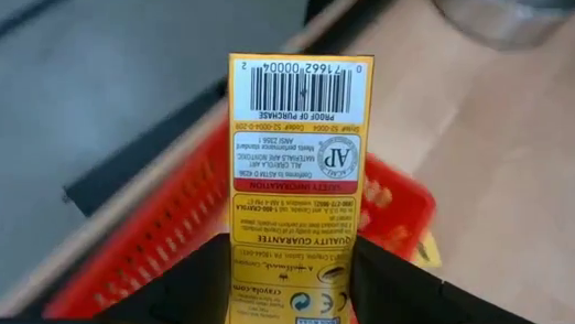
TCP lateral offset to the packet located at 300,174 - Right: 2 mm
